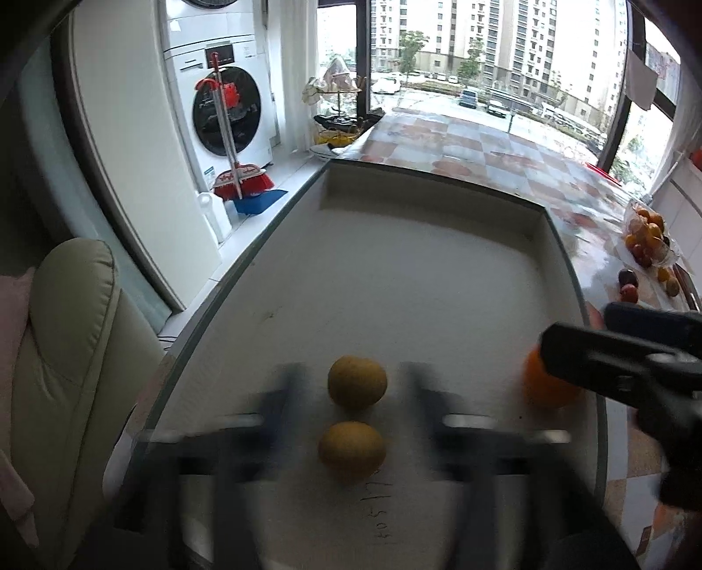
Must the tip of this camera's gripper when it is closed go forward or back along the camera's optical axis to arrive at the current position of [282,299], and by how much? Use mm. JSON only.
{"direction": "forward", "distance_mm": 34}

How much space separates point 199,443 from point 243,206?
127.5 centimetres

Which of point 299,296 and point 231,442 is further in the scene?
point 299,296

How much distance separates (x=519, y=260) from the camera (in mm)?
193

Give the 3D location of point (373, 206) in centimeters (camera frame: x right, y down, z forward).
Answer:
(1.8, -8.2, 22.9)

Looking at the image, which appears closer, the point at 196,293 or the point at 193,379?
the point at 193,379

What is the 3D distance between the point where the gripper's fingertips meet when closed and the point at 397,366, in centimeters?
2.5

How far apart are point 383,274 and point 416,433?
0.104m

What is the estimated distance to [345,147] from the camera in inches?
56.89

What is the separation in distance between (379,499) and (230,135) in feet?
3.942

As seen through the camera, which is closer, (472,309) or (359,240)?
(472,309)

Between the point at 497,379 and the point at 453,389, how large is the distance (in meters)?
0.029

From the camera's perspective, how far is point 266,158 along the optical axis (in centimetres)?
145.7

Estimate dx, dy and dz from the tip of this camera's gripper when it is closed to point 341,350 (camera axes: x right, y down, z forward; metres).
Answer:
(-0.006, -0.007, 0.014)

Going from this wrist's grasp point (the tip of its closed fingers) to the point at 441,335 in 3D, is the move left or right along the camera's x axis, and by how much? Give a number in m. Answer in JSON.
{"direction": "right", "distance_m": 0.052}

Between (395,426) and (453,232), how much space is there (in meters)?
0.161

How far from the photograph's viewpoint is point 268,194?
3.740ft

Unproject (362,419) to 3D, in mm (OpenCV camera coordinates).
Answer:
(5, 57, 121)

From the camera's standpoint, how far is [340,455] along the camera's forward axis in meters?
0.088

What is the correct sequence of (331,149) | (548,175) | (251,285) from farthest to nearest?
(331,149), (548,175), (251,285)

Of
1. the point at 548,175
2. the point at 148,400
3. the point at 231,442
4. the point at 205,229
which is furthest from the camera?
the point at 205,229

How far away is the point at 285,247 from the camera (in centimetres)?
18.1

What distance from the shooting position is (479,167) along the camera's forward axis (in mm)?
310

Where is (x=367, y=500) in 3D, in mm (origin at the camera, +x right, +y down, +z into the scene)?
(6, 89, 96)

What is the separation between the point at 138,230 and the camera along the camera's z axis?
0.574m

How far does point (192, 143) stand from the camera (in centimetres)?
88.0

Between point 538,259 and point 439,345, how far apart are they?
0.136 metres
